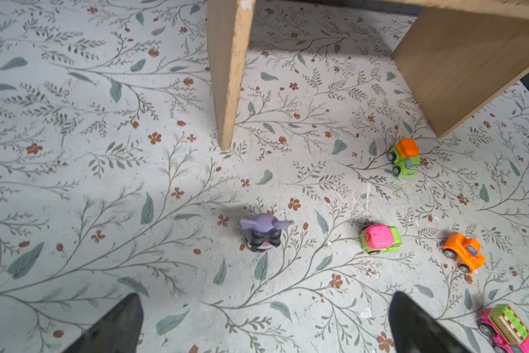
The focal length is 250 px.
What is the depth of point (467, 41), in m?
0.390
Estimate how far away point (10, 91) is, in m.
0.312
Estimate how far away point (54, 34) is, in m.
0.369
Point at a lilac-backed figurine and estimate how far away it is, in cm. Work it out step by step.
Location: (263, 229)
Edge pixels: (245, 237), (293, 221)
Size in the image = √((293 - 245)² + (237 - 221)²) = 51 px
True size ≈ 5.0 cm
Depth = focal length × true size / size in the image = 250 × 5.0 / 51 = 24.5 cm
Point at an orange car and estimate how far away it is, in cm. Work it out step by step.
Location: (460, 247)
Edge pixels: (457, 259), (476, 240)
Size in the image = √((476 - 457)² + (259 - 240)²) = 27 px
True size ≈ 3.2 cm
Depth = focal length × true size / size in the image = 250 × 3.2 / 27 = 29.6 cm
